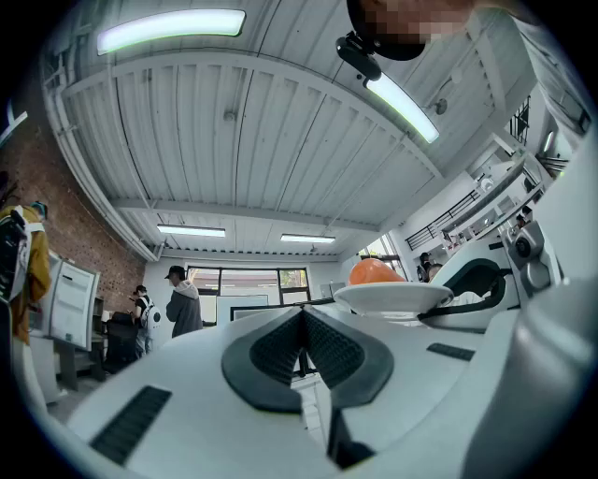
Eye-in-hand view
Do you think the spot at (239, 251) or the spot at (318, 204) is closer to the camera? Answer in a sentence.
For the spot at (239, 251) versus the spot at (318, 204), closer to the camera is the spot at (318, 204).

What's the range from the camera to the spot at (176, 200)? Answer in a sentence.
Relative to the camera, the spot at (176, 200) sits at a depth of 1.81 m.

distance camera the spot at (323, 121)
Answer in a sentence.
The z-distance from the camera to the spot at (323, 121) is 1.30 m.

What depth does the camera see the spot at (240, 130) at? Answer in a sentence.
The image puts the spot at (240, 130) at a depth of 1.25 m.

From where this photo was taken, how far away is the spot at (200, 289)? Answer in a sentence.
The spot at (200, 289) lies at roughly 3.21 m from the camera.

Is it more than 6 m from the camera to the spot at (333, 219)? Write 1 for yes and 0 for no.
0

